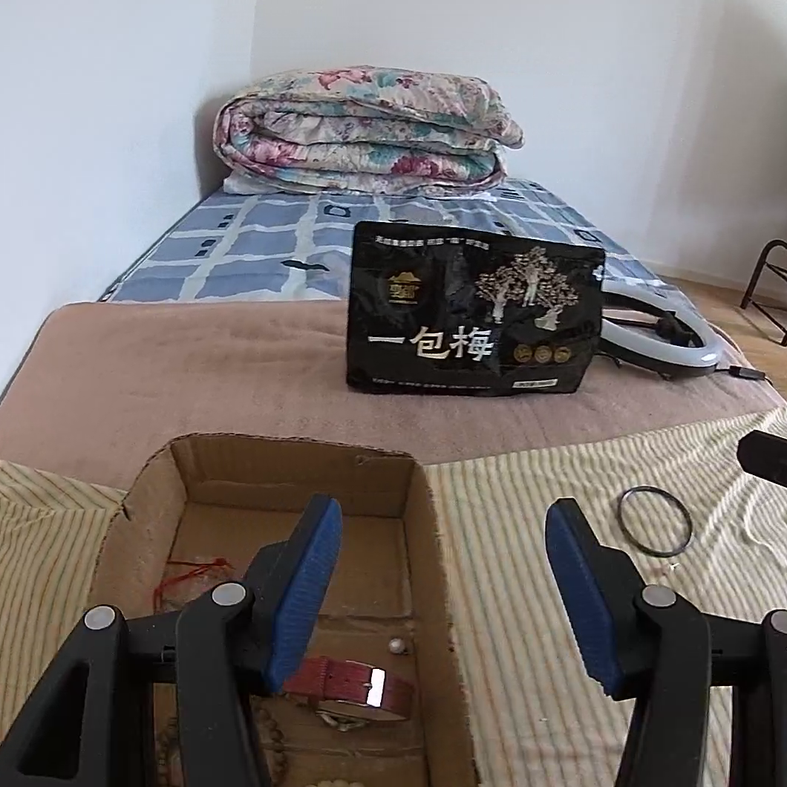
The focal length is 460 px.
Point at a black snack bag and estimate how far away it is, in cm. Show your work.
Pixel: (448, 308)
Opposite edges: (470, 394), (479, 231)
Size in the image = √((479 − 470)² + (394 − 231)²) = 163 px
Real size ≈ 14.9 cm
Depth = focal length × real size / size in the image = 460 × 14.9 / 163 = 42.0 cm
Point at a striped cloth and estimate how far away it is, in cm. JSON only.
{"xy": [60, 529], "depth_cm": 23.1}
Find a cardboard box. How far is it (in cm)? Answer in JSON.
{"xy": [213, 496], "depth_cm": 27.9}
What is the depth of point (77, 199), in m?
0.434
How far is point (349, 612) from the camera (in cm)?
24.2
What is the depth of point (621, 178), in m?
1.577
